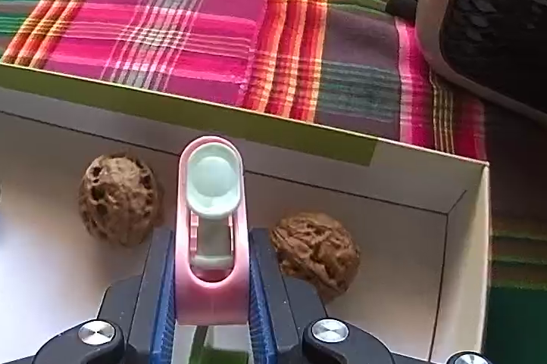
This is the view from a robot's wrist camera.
**Question:** Looking at this photo, what's the depth of the walnuts seen at <120, 197>, in cm? Reply in plain English.
**Answer:** About 14.1 centimetres from the camera.

**Question:** Would a 1 centimetre slot accommodate the walnuts seen at <120, 197> widthwise? True or false?
**Answer:** False.

**Question:** Depth reading at the white box seen at <467, 216>, in cm? Reply in plain English.
**Answer:** About 12.9 centimetres from the camera.

